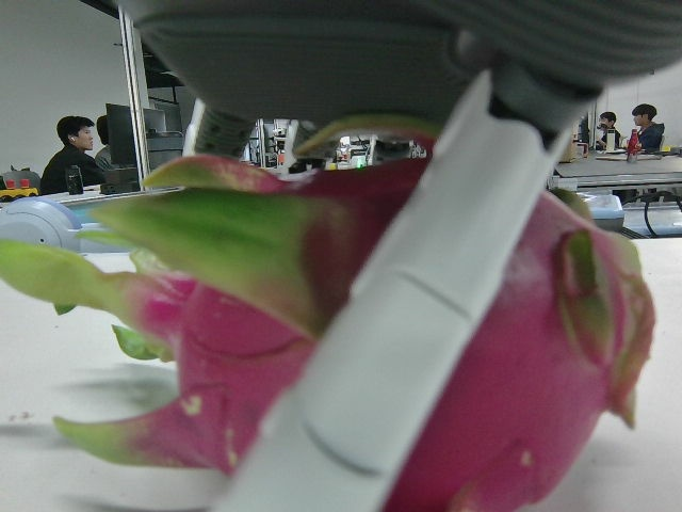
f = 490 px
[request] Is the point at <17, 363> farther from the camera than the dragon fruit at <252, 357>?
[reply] yes
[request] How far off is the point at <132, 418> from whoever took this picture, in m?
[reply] Looks like 0.12 meters.
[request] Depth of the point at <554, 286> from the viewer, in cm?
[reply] About 9 centimeters.
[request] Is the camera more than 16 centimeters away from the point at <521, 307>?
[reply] no
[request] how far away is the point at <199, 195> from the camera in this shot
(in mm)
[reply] 87 millimeters.
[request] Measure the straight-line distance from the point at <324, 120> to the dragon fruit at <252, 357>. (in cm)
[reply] About 5 centimeters.
